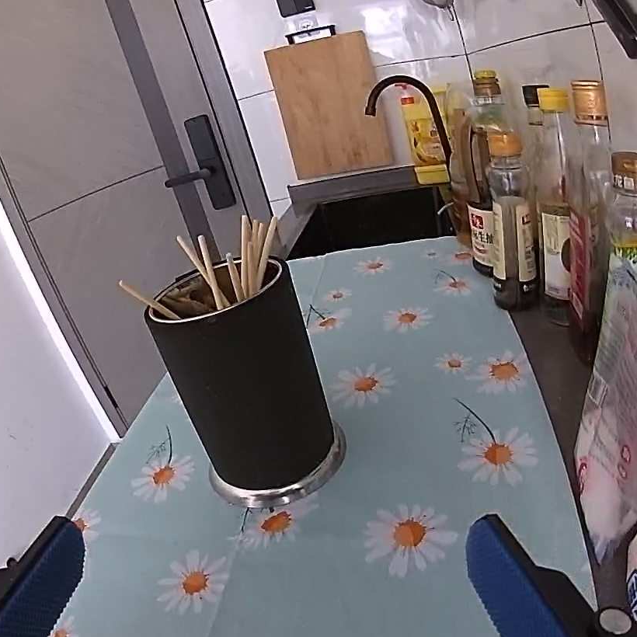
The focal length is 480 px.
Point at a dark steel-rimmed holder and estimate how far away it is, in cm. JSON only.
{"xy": [240, 363], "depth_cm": 30.5}
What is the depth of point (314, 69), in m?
0.970
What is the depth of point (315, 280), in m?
0.704
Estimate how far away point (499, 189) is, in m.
0.434
